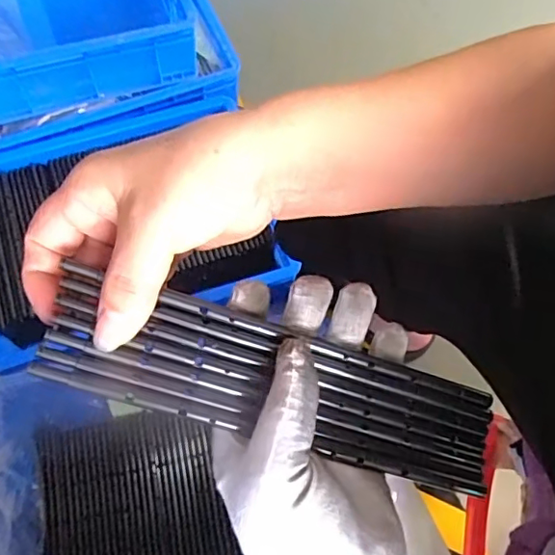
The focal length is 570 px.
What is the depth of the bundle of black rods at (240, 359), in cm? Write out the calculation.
Edges: (54, 319), (486, 443)
True size ≈ 21.6 cm
Apparent size = √((486 − 54)² + (443 − 319)²) = 449 px
Distance = focal length × true size ÷ apparent size = 570 × 21.6 ÷ 449 = 27.4 cm
